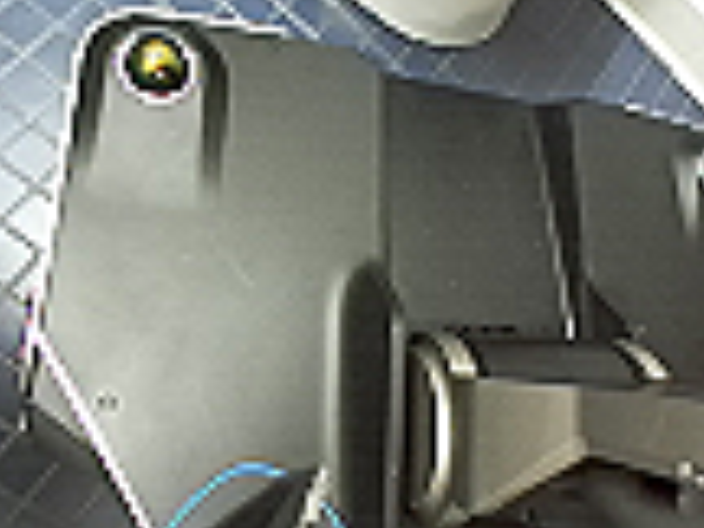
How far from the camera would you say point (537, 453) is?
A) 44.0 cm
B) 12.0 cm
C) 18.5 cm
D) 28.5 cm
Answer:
D)
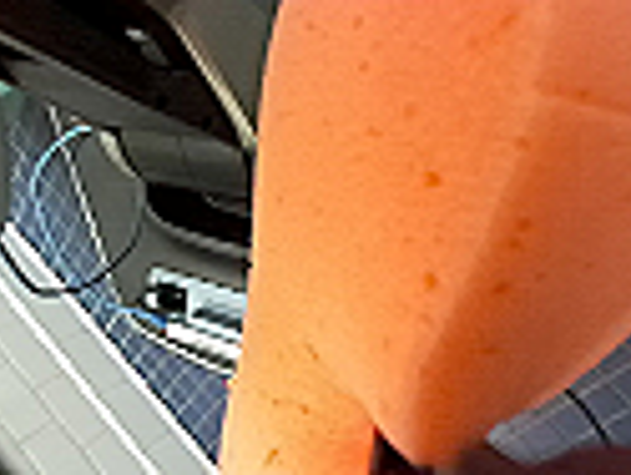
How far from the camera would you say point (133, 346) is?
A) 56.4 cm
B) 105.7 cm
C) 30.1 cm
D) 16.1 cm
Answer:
B)
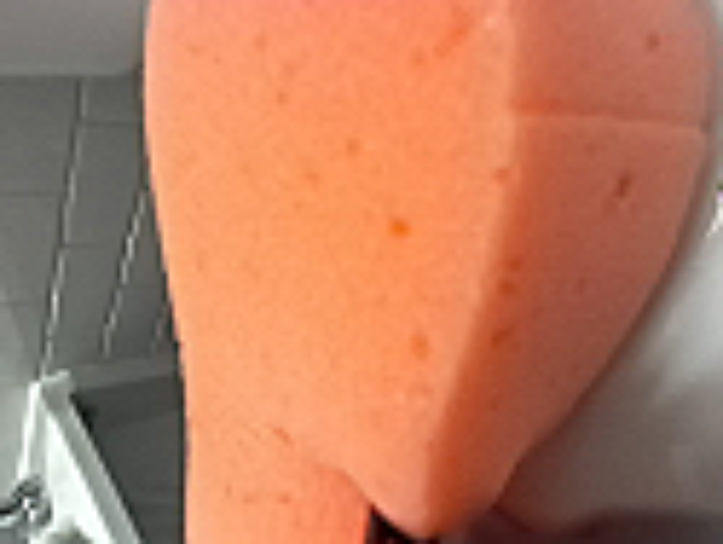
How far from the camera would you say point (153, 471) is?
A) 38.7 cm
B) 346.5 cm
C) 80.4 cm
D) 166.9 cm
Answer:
C)
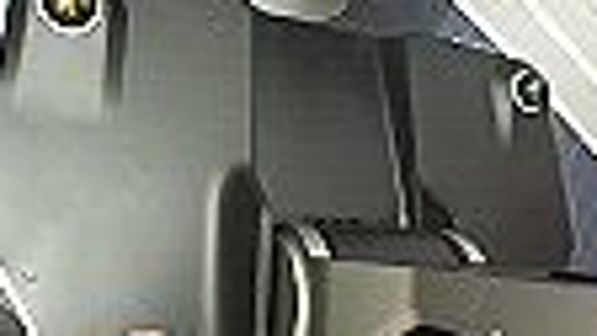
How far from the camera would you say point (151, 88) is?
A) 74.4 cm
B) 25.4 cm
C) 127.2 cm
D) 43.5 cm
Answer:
D)
